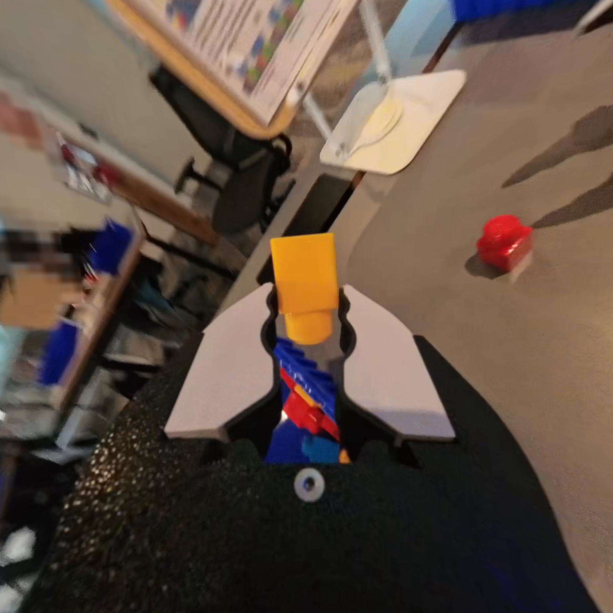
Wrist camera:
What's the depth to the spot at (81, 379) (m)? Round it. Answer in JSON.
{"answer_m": 1.6}
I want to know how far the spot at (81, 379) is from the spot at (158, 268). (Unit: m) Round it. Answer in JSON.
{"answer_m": 1.0}
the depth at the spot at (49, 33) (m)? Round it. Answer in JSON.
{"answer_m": 2.2}
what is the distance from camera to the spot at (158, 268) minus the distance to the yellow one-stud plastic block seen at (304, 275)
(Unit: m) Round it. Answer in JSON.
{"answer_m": 2.1}
